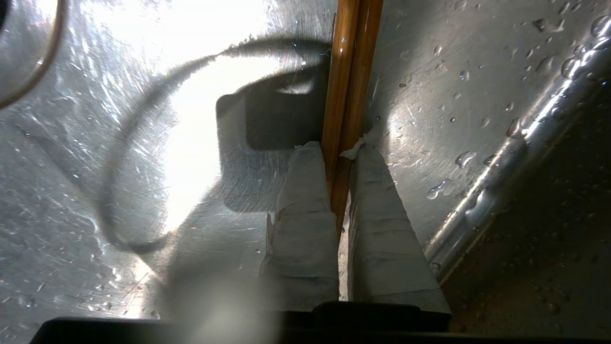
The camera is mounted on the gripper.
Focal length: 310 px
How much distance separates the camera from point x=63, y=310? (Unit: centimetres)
16.3
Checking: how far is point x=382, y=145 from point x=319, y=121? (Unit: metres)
0.032
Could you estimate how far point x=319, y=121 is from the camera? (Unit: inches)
5.1
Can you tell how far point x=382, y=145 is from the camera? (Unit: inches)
5.5
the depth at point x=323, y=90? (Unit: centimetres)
12.4
